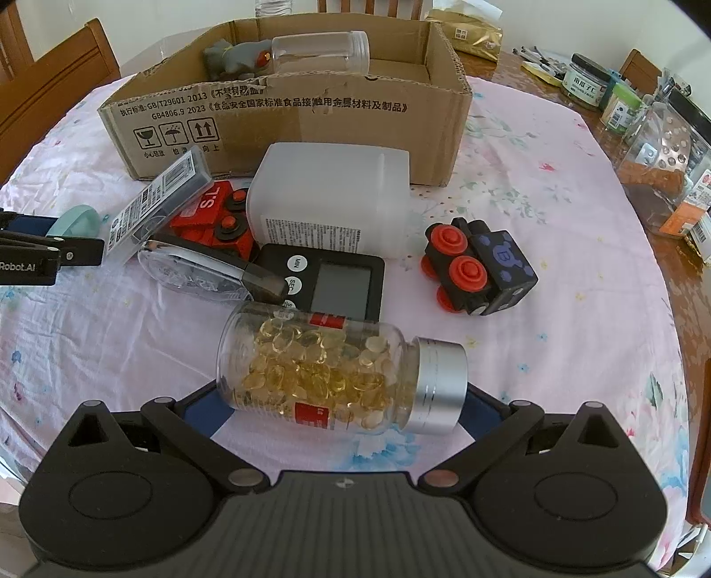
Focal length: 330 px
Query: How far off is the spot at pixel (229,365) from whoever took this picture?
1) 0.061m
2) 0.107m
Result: 2
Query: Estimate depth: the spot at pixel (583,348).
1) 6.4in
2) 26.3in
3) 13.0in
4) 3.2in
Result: 1
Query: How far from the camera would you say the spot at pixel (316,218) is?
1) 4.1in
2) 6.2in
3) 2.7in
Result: 2
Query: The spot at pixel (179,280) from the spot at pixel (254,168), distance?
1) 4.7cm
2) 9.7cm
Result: 2
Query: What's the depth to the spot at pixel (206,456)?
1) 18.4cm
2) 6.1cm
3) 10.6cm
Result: 2
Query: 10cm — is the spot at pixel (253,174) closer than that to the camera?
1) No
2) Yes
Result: 1
